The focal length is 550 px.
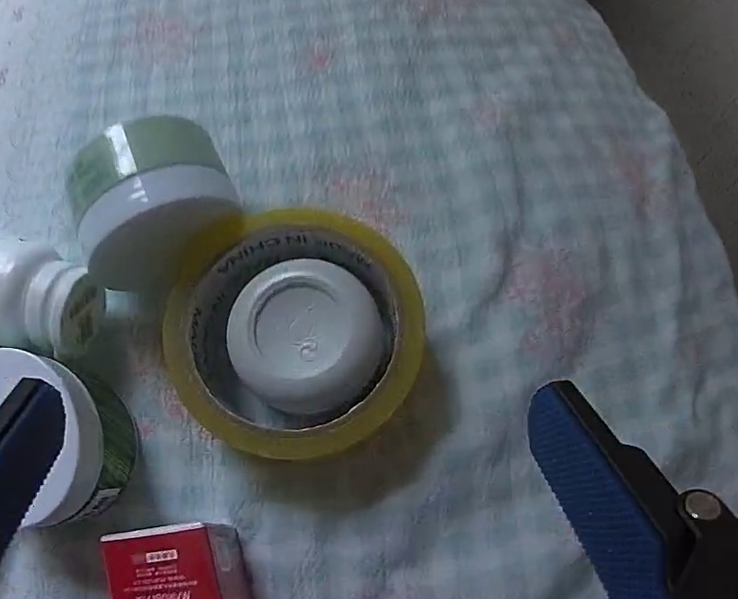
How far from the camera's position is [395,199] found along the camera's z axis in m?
0.253

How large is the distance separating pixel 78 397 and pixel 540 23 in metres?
0.329

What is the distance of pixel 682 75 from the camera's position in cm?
42.1

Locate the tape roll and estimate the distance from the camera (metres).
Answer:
[293,335], 0.190 metres

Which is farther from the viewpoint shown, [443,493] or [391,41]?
[391,41]

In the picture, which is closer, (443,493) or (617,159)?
(443,493)

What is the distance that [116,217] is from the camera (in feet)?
0.586

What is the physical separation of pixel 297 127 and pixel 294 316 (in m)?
0.117

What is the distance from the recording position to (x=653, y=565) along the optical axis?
0.227ft

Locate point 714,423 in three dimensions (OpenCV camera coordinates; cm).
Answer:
(17.5, 6.7, 23.2)

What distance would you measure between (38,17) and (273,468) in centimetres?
31.8

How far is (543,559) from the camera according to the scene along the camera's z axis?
205 millimetres

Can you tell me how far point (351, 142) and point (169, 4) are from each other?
0.155m

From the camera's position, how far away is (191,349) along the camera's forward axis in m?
0.193

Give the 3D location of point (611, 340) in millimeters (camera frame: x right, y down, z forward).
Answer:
(113, 21, 239)

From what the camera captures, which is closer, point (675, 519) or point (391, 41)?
point (675, 519)

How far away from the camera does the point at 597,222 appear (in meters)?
0.257

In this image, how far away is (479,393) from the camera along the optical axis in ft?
0.743
